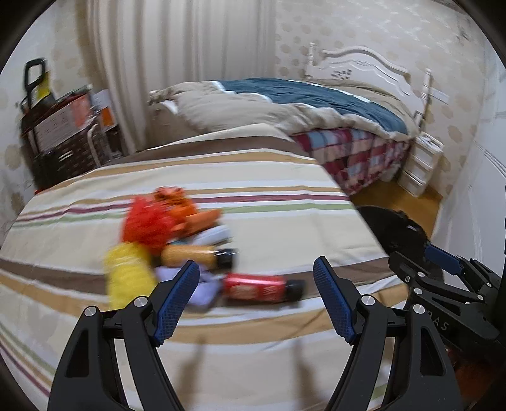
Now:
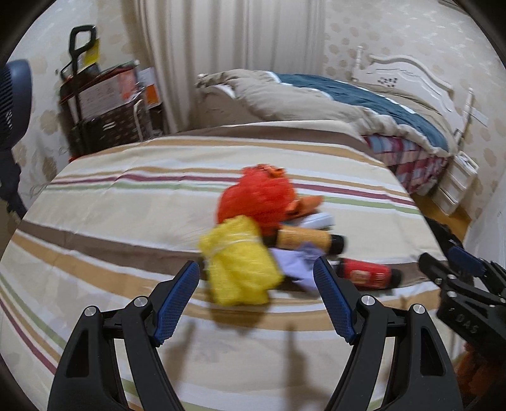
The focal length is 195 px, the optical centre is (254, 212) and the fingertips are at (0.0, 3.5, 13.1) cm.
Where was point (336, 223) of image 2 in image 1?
[234, 235]
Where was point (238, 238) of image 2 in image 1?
[119, 262]
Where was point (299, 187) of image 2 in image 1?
[204, 201]
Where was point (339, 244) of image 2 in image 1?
[226, 258]
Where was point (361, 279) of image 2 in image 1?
[248, 294]
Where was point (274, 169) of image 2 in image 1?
[172, 189]
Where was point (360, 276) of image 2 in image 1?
[244, 291]
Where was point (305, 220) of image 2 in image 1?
[199, 237]
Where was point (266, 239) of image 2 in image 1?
[155, 259]
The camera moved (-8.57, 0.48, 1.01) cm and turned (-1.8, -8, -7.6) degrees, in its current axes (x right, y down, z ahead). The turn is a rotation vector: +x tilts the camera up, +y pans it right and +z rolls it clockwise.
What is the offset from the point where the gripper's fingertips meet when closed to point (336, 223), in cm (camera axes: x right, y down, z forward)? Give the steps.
In image 1: (234, 235)
Lens distortion: small
With the camera's turn undone = (234, 235) rotated by (1.8, 8, 7.6) degrees = (259, 228)
Parallax in x = 259 - 336 = -77 px
Pixels from centre = 259 - 254 = 5 px
Depth = (focal length · move right - pixels from centre · move ahead) / parallax = (195 · (-8.57) - 5 · 1.01) / (-77) = (-1671.15 - 5.05) / (-77) = -1676.2 / (-77) = 21.8 cm
Right of the camera ≈ 9.8 cm
Down from the camera ≈ 1.4 cm
From the fingertips = (right, down, depth) - fingertips = (9.8, 1.4, 21.8) - (0.0, 3.5, 13.1) = (9.8, -2.1, 8.7) cm
Between the fingers? no
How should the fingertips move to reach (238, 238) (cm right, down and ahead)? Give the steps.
In image 1: (119, 262)
Lens distortion: too large to triangulate
Depth by eye ≈ 13.8 cm
Right of the camera = (x - centre x) · depth / focal length = (238 - 254) · 13.8 / 195 = -1.1 cm
Down from the camera = (y - centre y) · depth / focal length = (238 - 212) · 13.8 / 195 = 1.8 cm
From the fingertips = (right, down, depth) - fingertips = (-1.1, 1.8, 13.8) - (0.0, 3.5, 13.1) = (-1.1, -1.7, 0.7) cm
Between the fingers? maybe
